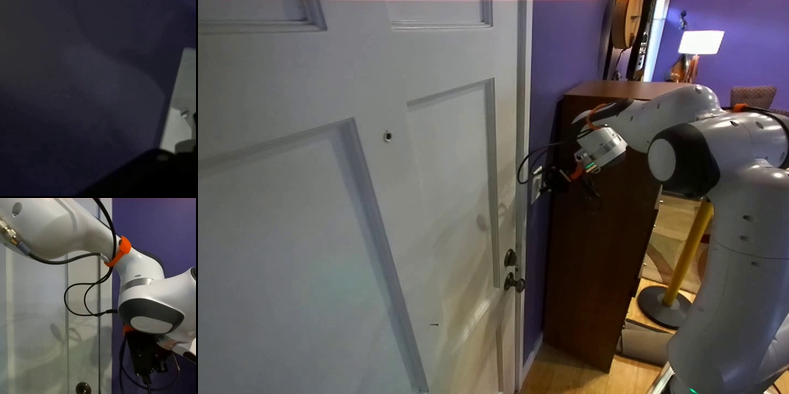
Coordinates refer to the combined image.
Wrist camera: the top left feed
1. What's the as-the-crow-flies distance from the spot at pixel x=69, y=62 to the spot at pixel x=114, y=87?
(A) 1.5 inches (B) 2.4 inches
B
2. What's the as-the-crow-flies distance from the spot at pixel x=145, y=47 to the spot at pixel x=121, y=40?
(A) 1.6 inches (B) 1.0 inches
B
3. What's the as-the-crow-flies distance from the spot at pixel x=95, y=127 to the spot at pixel x=16, y=120?
(A) 13.1 inches (B) 8.2 inches (C) 3.2 inches (D) 5.1 inches
D
4. please estimate depth for the spot at pixel x=114, y=87
(A) 9.4 inches (B) 13.6 inches
A
5. Order the spot at pixel x=95, y=127 and the spot at pixel x=16, y=120 by distance to the camera: which is closest?
(A) the spot at pixel x=16, y=120 (B) the spot at pixel x=95, y=127
B
6. Which is farther away in this picture, the spot at pixel x=69, y=62 or the spot at pixel x=121, y=40?
(A) the spot at pixel x=121, y=40 (B) the spot at pixel x=69, y=62
B
7. Say which is more distant from the camera: the spot at pixel x=27, y=137 or the spot at pixel x=145, y=47.
(A) the spot at pixel x=145, y=47 (B) the spot at pixel x=27, y=137
B
